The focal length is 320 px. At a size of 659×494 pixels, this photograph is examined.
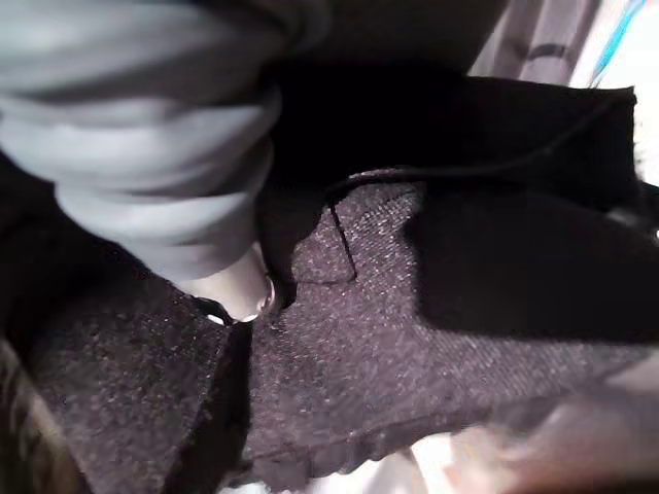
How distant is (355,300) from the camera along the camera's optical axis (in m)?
0.092

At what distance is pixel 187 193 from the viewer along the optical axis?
0.163ft

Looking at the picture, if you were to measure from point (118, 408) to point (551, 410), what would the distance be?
11.3 cm

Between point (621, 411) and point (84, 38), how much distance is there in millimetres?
131

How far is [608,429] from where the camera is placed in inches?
3.42

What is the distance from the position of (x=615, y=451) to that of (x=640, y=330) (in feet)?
0.124

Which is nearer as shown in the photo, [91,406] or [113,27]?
[113,27]

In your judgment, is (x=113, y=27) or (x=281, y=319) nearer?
(x=113, y=27)

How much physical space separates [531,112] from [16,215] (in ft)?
0.469

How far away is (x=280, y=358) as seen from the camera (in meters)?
0.096

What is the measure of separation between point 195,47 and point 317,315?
72 millimetres

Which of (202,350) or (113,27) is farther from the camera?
(202,350)

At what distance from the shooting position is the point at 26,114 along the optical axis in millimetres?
39

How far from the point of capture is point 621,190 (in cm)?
9.5

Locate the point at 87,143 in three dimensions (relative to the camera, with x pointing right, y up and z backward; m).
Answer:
(-0.029, 0.015, -0.041)

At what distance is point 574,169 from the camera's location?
93 millimetres

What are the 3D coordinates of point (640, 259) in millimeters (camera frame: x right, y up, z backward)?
(84, 1, -82)

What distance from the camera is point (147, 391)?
85 millimetres

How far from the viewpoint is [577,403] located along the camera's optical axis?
0.279 ft

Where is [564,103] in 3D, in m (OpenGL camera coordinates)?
(0.068, 0.043, -0.088)

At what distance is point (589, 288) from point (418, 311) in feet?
0.137
